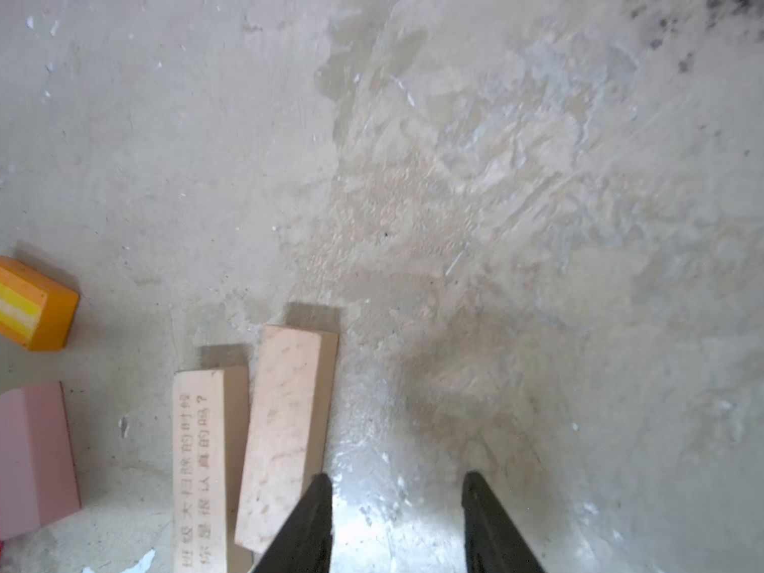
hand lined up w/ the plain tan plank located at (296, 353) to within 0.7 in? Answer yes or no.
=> no
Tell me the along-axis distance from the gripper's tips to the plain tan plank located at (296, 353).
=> about 1.6 in
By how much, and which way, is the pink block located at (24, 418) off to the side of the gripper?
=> left by 6.6 in
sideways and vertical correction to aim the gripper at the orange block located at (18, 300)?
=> left by 6.9 in; up by 0.6 in
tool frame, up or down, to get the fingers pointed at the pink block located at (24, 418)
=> down
